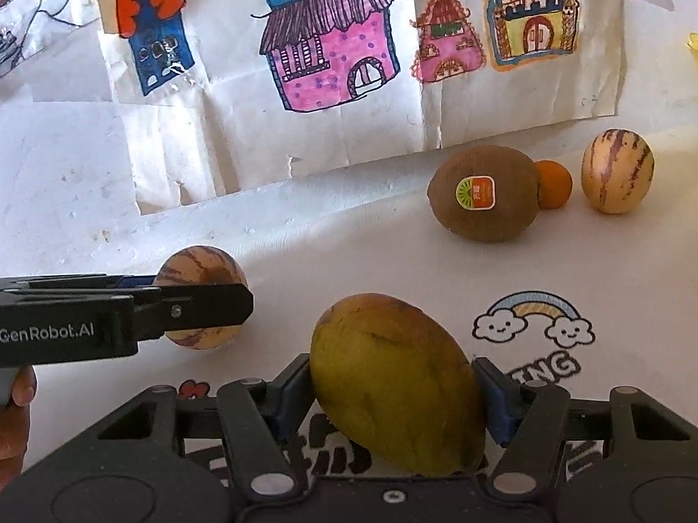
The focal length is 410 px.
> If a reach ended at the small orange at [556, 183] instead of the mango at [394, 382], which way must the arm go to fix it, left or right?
left
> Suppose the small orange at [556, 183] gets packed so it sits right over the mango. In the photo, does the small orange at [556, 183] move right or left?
left
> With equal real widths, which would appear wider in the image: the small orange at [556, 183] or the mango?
the mango
